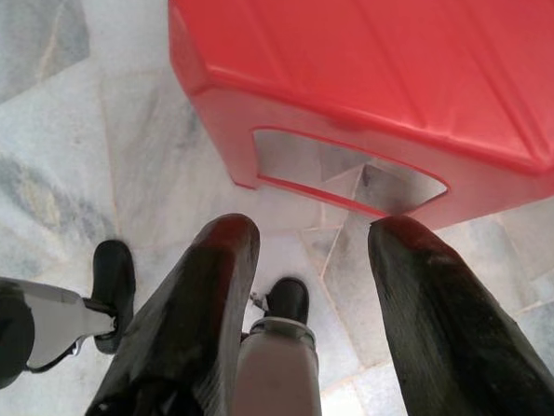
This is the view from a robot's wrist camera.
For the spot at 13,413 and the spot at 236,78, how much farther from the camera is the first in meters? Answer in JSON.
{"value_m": 0.462}
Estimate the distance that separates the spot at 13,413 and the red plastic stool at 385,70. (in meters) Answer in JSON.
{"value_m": 0.829}
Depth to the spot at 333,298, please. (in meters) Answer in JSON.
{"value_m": 0.625}
